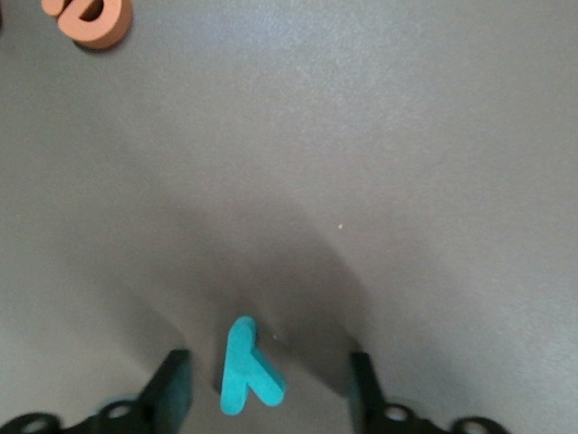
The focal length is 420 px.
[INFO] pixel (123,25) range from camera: 14.2 cm
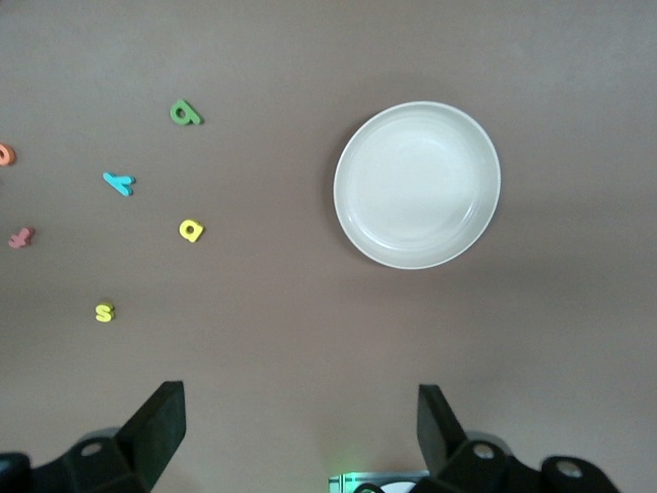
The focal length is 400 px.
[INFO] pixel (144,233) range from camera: 50.2 cm
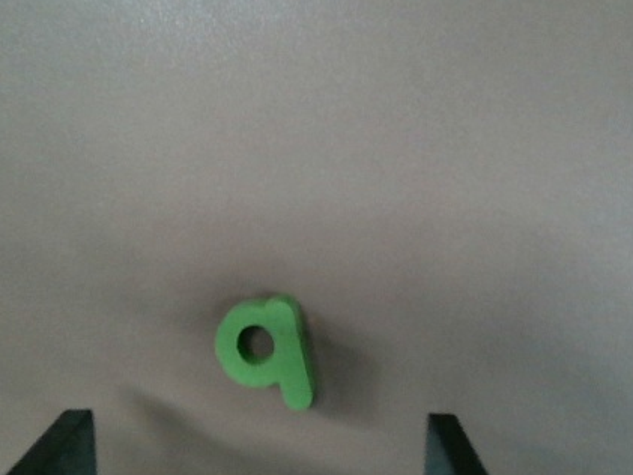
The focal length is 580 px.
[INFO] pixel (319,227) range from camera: 16.6 cm
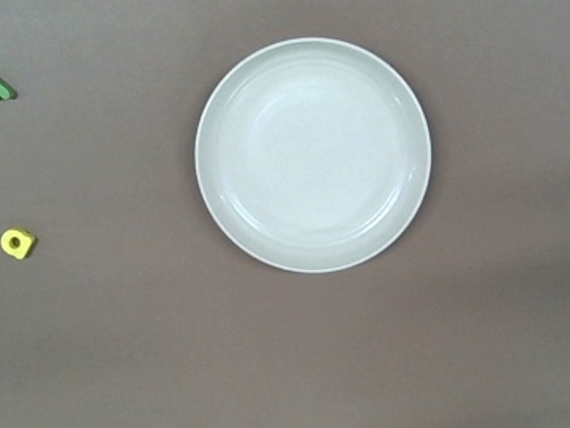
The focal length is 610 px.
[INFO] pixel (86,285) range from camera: 57.9 cm
